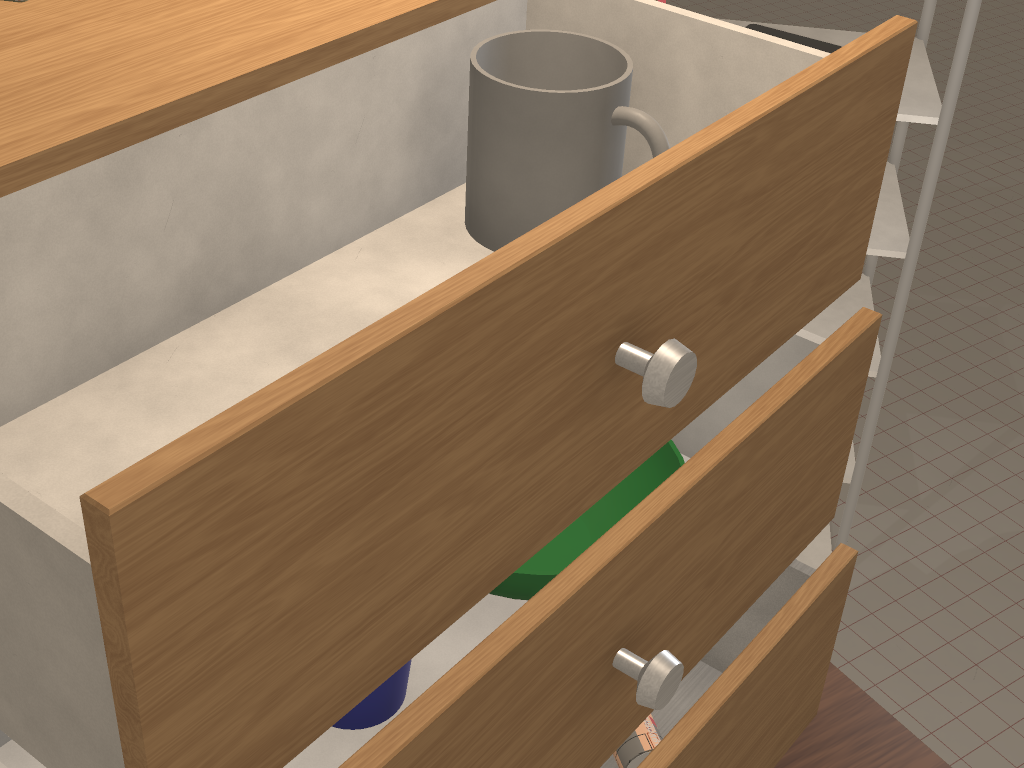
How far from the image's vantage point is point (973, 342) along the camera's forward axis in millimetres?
2955

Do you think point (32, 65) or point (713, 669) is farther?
point (713, 669)

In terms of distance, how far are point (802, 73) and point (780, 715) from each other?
0.418 metres

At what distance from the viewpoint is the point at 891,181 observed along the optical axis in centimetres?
215.2

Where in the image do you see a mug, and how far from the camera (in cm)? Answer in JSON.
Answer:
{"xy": [545, 130], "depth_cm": 72.0}

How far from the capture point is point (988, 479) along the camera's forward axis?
257.1 cm

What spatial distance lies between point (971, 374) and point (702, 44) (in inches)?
89.23

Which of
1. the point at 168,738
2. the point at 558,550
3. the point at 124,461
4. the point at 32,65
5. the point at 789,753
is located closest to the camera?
the point at 168,738

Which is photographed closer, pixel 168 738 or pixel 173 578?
pixel 173 578

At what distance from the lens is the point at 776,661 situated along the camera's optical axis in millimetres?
800

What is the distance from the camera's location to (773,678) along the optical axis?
810mm

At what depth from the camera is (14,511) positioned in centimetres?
39.8

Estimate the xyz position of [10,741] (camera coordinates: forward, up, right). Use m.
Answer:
(0.682, -0.175, -0.245)

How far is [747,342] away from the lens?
2.196 feet

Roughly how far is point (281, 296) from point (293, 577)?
309 millimetres

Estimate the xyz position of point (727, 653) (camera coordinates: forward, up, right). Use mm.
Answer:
(951, -184, 147)

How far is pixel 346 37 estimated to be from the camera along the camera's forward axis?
597 mm

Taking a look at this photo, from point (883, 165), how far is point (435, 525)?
35.8 cm
